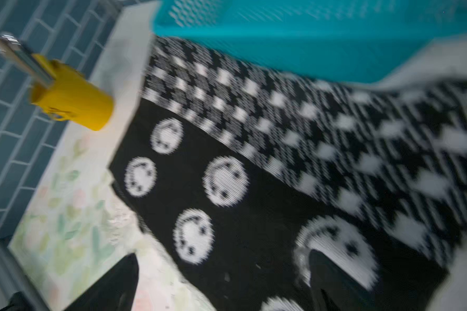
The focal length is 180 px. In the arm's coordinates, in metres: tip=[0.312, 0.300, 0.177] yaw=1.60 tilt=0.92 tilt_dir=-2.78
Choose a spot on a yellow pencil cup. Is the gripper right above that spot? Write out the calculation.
Yellow pencil cup: pixel (73, 100)
Going straight down, the gripper lands at: (262, 245)
Gap right in the picture ≈ -0.350 m
Gap up in the picture ≈ 0.249 m
Picture right, in the arm's axes = (cos(yaw), sin(yaw)) = (cos(1.60), sin(1.60)) = (-0.029, 1.000)
Picture up, in the arm's axes = (-sin(yaw), cos(yaw)) = (-1.000, -0.029)
Move = gap right · picture right + gap up · picture up = -0.350 · (-0.029, 1.000) + 0.249 · (-1.000, -0.029) = (-0.239, -0.357) m
Target = tip + move = (0.312, 0.300) + (-0.239, -0.357) = (0.073, -0.057) m
Distance to move = √((-0.239)² + (-0.357)²) = 0.430 m
Lined up (within 0.02 m)? 0.430 ≥ 0.02, so no
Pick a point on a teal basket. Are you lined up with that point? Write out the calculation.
Teal basket: pixel (335, 38)
Going straight down, the gripper lands at: (262, 245)
Gap right in the picture ≈ 0.095 m
Gap up in the picture ≈ 0.160 m
Picture right, in the arm's axes = (cos(yaw), sin(yaw)) = (cos(1.60), sin(1.60)) = (-0.029, 1.000)
Picture up, in the arm's axes = (-sin(yaw), cos(yaw)) = (-1.000, -0.029)
Move = gap right · picture right + gap up · picture up = 0.095 · (-0.029, 1.000) + 0.160 · (-1.000, -0.029) = (-0.163, 0.090) m
Target = tip + move = (0.312, 0.300) + (-0.163, 0.090) = (0.149, 0.390) m
Distance to move = √((-0.163)² + 0.090²) = 0.186 m
Lined up (within 0.02 m)? 0.186 ≥ 0.02, so no
